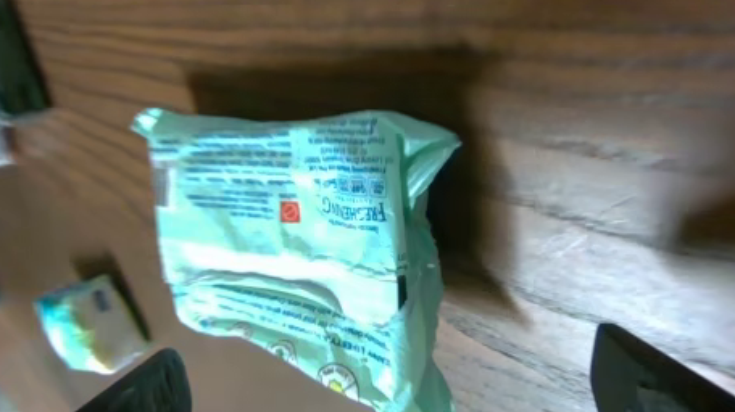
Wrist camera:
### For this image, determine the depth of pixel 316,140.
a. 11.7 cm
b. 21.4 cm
a.

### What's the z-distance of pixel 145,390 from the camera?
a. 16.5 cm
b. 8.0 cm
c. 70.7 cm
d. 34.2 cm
b.

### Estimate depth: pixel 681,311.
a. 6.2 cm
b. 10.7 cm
b.

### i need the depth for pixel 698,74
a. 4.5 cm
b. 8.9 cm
b.

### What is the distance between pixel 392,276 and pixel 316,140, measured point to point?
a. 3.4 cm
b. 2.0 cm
a.

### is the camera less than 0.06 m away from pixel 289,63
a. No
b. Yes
a.

